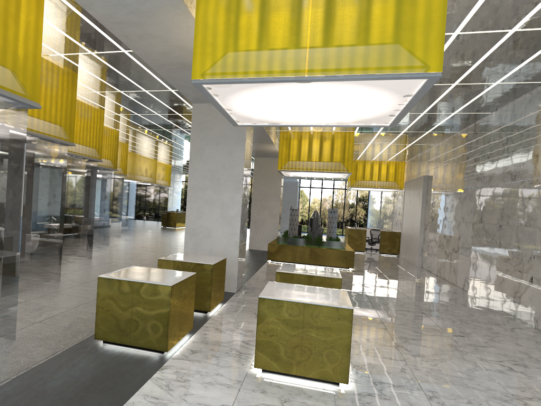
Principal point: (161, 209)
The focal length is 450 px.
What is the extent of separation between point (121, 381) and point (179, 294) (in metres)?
1.90

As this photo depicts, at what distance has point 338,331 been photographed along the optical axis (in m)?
6.23

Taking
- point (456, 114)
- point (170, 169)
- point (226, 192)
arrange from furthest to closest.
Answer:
point (170, 169) → point (456, 114) → point (226, 192)

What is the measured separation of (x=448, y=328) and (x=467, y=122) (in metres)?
9.11

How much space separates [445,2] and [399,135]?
620 inches

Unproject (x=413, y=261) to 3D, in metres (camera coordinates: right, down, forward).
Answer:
(13.13, 2.68, 23.46)

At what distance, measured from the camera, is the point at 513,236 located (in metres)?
12.2

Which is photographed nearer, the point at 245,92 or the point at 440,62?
the point at 440,62

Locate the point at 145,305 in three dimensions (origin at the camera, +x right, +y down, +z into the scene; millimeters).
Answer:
(-259, 1517, 7173)

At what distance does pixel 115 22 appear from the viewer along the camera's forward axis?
7487mm

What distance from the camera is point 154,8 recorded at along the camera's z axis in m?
6.85

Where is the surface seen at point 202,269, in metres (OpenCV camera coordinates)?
(0.90, 1.31, 9.93)

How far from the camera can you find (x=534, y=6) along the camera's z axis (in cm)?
713

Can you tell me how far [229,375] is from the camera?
653 centimetres

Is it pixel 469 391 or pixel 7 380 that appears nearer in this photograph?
pixel 7 380

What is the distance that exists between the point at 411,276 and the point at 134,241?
567 inches

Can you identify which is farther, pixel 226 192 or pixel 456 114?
pixel 456 114

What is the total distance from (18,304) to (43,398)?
4.76 meters

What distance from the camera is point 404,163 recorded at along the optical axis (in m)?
28.1

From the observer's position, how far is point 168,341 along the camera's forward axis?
23.2ft

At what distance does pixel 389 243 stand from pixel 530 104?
58.2 ft

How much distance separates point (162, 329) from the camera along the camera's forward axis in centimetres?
708

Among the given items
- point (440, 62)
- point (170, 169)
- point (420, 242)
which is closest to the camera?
point (440, 62)
